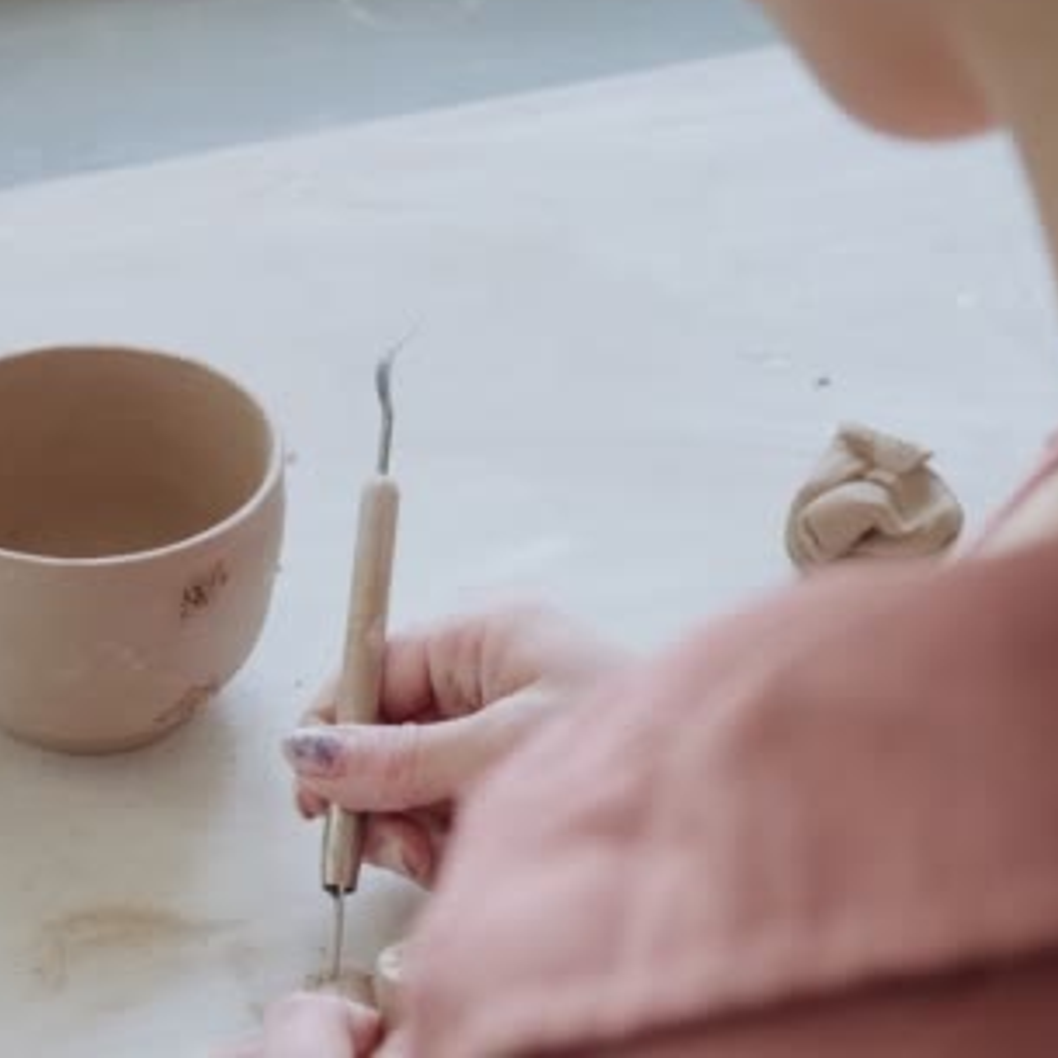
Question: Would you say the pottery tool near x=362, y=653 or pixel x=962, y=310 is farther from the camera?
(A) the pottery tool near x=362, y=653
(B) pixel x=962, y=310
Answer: (B)

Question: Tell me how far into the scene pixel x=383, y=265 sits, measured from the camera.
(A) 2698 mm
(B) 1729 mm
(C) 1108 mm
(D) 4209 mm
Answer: (C)

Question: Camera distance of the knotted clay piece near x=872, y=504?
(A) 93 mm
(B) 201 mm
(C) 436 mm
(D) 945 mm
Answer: (D)

